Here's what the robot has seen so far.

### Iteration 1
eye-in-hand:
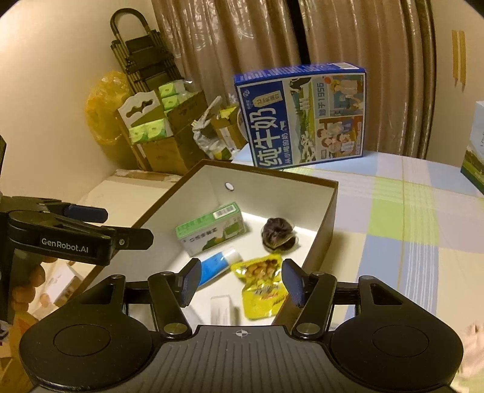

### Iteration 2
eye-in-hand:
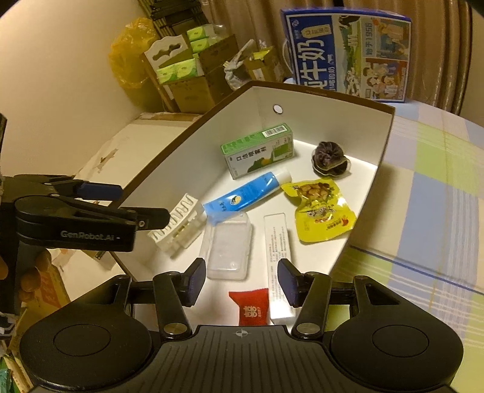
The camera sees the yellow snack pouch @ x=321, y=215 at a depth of 11.0 in.
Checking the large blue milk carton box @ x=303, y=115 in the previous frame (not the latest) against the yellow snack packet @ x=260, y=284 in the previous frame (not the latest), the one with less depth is the yellow snack packet.
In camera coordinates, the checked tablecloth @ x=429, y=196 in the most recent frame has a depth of 10.2 in.
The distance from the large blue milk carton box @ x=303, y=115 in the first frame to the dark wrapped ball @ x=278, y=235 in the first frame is 10.0 in.
